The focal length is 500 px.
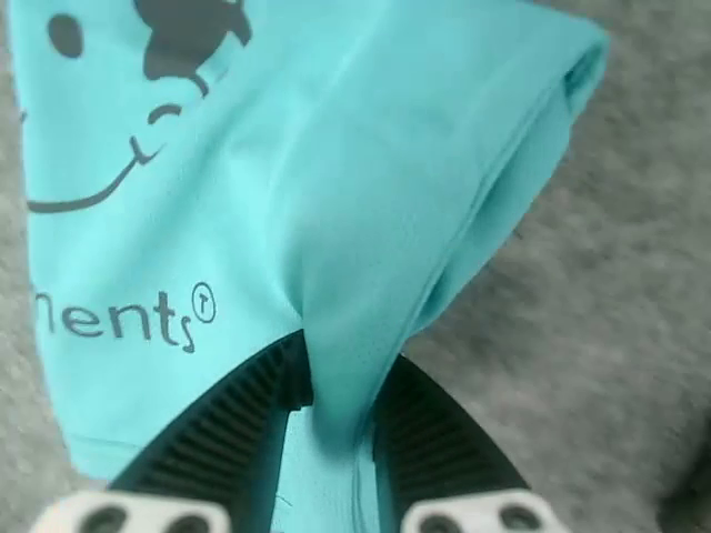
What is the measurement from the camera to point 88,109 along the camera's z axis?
5.86 inches

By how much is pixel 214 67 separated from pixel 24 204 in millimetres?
83

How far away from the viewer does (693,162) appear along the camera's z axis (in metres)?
0.160

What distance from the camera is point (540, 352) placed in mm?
186

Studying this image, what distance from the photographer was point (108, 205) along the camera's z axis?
0.517ft

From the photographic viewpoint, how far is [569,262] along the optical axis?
0.173 metres

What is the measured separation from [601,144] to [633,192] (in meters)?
0.020

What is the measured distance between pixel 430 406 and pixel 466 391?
9.4cm

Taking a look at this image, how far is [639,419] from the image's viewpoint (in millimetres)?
195

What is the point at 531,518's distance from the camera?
75 mm

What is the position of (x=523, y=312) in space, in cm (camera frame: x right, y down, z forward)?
(5.7, 1.6, 18.0)

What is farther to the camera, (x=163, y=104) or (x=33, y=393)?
(x=33, y=393)

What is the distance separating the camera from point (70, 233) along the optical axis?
161mm

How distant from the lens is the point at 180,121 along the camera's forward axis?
14.8 cm

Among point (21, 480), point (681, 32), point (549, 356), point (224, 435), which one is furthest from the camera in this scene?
point (21, 480)

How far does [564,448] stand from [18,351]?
0.217 metres

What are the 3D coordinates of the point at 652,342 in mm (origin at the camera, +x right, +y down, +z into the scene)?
(104, 27, 183)

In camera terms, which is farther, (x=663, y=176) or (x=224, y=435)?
(x=663, y=176)

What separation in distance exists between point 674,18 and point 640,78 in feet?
0.060

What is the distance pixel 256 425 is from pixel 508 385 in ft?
0.401

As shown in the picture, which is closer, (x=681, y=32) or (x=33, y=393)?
(x=681, y=32)

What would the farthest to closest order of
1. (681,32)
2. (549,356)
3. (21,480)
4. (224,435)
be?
1. (21,480)
2. (549,356)
3. (681,32)
4. (224,435)

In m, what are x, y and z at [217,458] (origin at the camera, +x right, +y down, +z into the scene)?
(-0.026, 0.033, 0.088)
